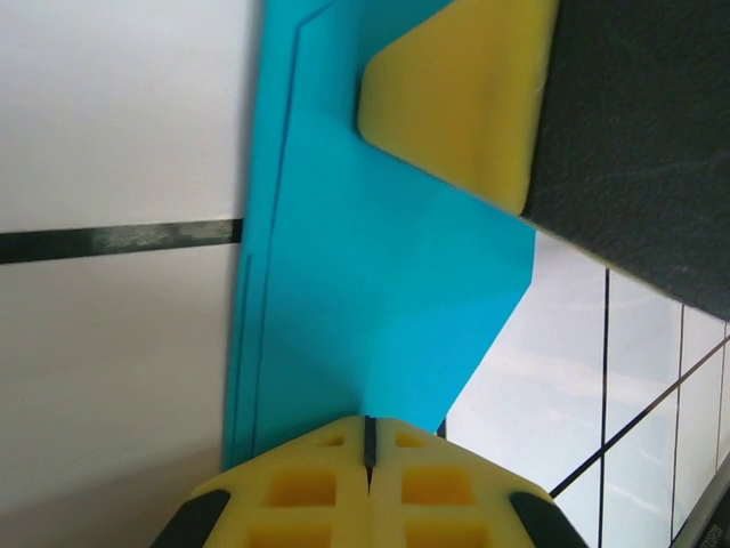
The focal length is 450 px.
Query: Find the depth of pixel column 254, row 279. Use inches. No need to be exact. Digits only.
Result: 3
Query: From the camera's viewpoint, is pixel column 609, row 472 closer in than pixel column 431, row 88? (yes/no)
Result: no
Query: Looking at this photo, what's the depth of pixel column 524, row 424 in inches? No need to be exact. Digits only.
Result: 6
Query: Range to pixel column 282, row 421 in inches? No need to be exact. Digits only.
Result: 3
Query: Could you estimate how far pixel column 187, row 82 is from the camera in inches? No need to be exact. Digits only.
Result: 3
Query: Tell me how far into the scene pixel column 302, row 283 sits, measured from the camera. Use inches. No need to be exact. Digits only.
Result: 3
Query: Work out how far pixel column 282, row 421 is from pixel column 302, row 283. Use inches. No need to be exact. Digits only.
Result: 1
